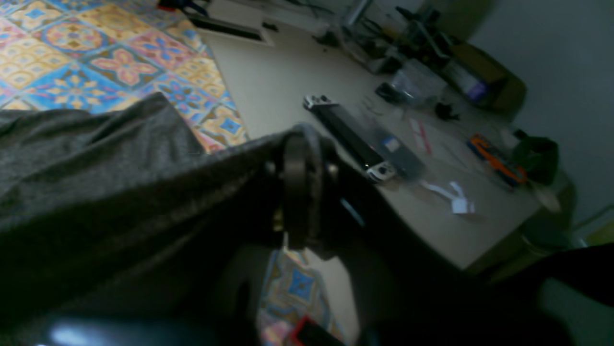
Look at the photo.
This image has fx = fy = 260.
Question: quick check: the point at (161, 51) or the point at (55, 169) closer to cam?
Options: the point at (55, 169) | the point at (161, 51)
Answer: the point at (55, 169)

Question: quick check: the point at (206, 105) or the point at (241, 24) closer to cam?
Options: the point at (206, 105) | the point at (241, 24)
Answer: the point at (206, 105)

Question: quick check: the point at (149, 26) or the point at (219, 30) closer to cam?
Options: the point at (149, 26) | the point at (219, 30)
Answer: the point at (149, 26)

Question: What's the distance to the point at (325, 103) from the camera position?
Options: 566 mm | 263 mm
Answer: 566 mm

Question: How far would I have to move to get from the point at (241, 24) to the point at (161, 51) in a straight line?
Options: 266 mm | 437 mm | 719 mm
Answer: 266 mm

